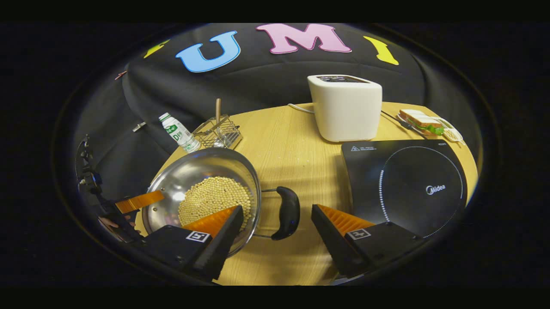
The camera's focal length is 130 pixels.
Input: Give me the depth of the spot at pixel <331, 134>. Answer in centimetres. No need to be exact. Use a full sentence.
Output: In this image, the depth of the spot at pixel <331, 134> is roughly 25 cm.
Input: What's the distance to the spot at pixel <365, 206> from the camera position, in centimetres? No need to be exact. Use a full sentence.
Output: Seen from the camera, the spot at pixel <365, 206> lies at a depth of 12 cm.
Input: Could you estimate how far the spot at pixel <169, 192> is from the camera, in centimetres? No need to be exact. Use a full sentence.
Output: The camera is separated from the spot at pixel <169, 192> by 20 cm.
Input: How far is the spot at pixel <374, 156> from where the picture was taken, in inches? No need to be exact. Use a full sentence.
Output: The z-distance from the camera to the spot at pixel <374, 156> is 6 in.
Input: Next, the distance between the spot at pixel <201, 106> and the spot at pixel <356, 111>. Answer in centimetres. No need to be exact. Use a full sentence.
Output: From the spot at pixel <201, 106> to the spot at pixel <356, 111> it is 75 cm.
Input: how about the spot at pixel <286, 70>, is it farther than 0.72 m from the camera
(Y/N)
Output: N
